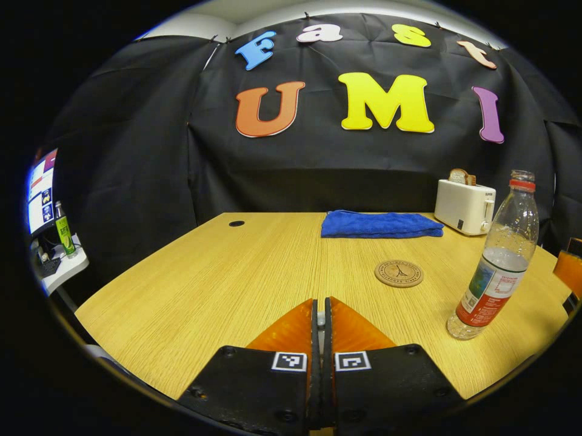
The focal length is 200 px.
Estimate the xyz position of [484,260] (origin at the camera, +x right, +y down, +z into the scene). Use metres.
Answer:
(0.176, 0.044, 0.107)

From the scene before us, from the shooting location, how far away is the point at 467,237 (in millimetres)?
373

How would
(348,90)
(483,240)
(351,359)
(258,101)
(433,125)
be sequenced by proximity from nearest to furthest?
(351,359) → (483,240) → (433,125) → (348,90) → (258,101)

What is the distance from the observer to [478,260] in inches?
10.10

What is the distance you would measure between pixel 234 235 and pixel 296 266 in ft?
0.82

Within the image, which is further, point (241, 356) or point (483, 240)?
point (483, 240)

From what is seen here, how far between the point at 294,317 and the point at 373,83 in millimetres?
804

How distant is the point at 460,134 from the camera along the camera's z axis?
0.43 metres

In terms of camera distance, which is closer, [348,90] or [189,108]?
[348,90]

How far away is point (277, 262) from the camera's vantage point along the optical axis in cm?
37.6

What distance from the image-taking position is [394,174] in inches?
22.72

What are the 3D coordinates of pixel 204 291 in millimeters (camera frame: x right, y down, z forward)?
(-148, 135, 278)

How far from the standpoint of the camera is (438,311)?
0.579 feet

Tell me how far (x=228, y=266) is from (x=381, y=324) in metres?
0.29

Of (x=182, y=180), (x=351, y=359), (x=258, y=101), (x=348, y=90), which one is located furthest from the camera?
(x=182, y=180)

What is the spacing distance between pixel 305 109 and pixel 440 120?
0.51 meters

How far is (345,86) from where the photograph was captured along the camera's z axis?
0.54 m

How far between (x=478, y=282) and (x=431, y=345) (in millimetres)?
98

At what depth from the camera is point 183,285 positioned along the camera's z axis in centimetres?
29.0

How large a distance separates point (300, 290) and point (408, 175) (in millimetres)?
562

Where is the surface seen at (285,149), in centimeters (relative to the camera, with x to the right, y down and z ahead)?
(-2.6, -28.4, 67.5)

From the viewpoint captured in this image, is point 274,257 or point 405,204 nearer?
point 274,257

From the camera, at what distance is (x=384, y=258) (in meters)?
0.35
